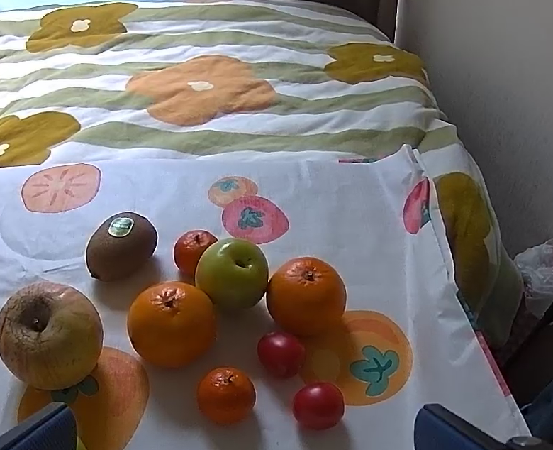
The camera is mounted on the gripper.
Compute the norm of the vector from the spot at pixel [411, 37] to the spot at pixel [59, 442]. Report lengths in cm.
About 154.4 cm.
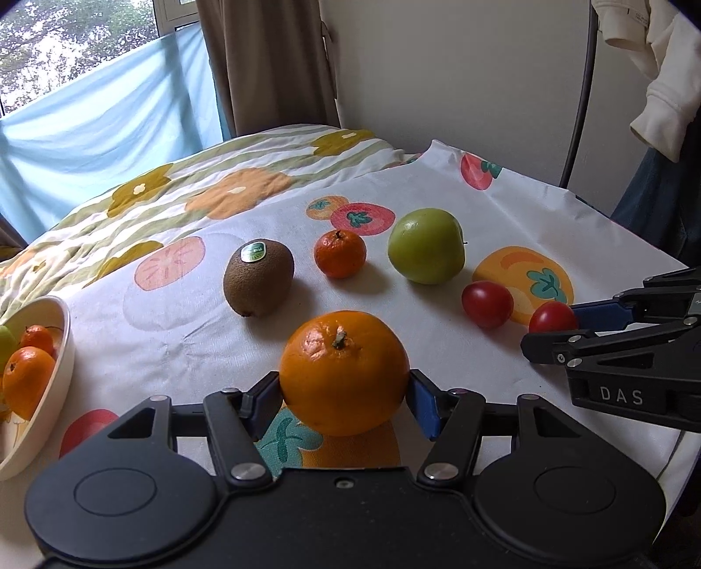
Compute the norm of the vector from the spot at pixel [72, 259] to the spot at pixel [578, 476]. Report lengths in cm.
About 108.9 cm.
